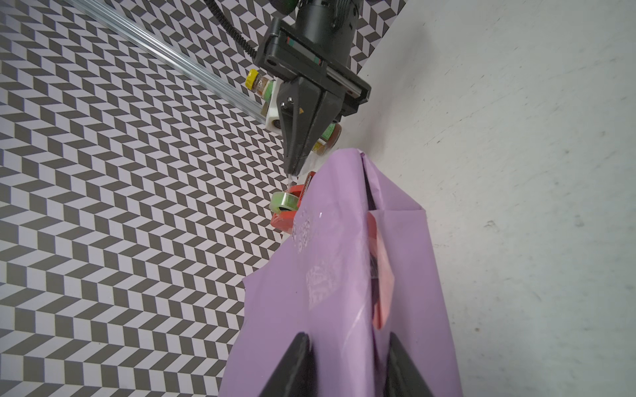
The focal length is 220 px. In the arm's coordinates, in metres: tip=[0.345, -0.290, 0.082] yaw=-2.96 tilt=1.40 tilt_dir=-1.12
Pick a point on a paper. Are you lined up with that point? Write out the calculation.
Paper: pixel (327, 310)
Where the gripper would land if lowered vertically: (336, 340)
Gap right in the image ≈ 0.008 m, ignoring height (the point only appears left of the landing spot because of the viewpoint)
Gap up in the image ≈ 0.007 m
Image right, in the arm's axes = (cos(yaw), sin(yaw)) = (cos(-2.96), sin(-2.96)) = (-0.984, -0.181)
Image up, in the arm's axes = (-sin(yaw), cos(yaw)) = (0.181, -0.984)
Move = gap right × image right + gap up × image up = 0.008 × (-0.984, -0.181) + 0.007 × (0.181, -0.984) = (-0.007, -0.008) m
Target = tip + move = (0.345, -0.290) + (-0.007, -0.008) = (0.338, -0.298) m
Length of the move = √((-0.007)² + (-0.008)²) = 0.011 m
Lined up (within 0.02 m)? 0.011 < 0.02, so yes
